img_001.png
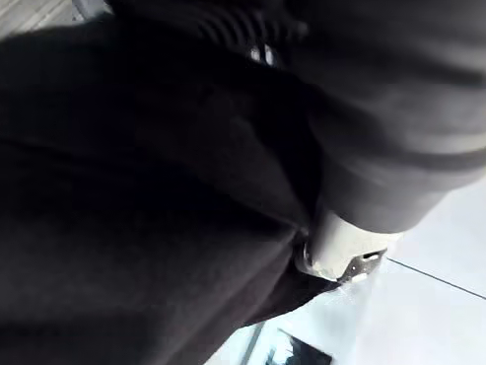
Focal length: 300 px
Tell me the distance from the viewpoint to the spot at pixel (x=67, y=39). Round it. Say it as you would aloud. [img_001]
Three inches

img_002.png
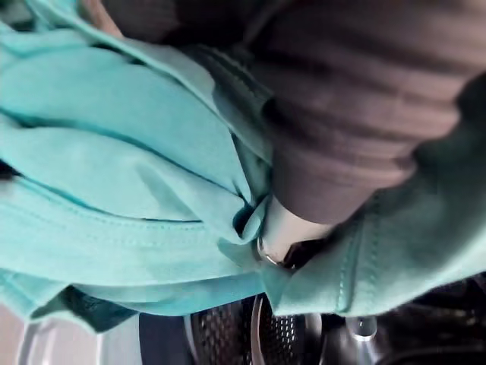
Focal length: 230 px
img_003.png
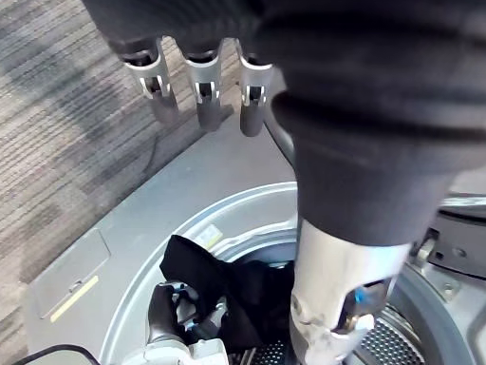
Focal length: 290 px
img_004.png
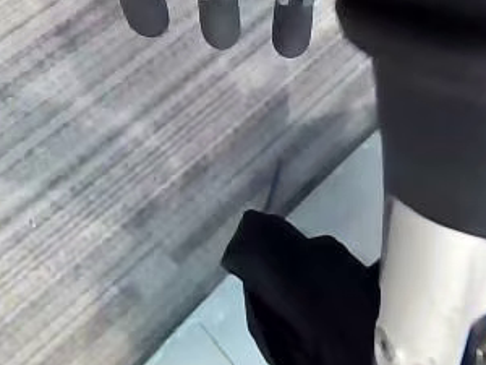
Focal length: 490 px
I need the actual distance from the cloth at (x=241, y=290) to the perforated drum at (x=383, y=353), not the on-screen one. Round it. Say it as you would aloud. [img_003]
Twenty inches

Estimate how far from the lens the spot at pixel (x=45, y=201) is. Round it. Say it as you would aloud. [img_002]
Three inches

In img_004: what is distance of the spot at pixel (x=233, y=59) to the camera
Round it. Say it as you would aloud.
Twenty inches

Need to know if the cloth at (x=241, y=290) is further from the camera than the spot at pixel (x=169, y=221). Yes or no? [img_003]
No

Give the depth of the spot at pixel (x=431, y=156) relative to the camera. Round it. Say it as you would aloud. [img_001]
Three inches

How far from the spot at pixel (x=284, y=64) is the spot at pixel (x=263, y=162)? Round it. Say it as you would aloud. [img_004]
Five inches

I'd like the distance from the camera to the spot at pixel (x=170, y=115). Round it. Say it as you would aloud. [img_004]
Nineteen inches

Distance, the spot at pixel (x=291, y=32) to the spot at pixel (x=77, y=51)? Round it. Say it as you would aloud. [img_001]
Two inches

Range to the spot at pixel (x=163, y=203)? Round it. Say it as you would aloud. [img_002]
Three inches

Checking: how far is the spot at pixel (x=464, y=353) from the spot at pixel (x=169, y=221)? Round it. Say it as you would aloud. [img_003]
Fifteen inches

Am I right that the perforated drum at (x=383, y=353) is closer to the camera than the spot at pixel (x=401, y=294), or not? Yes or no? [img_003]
No

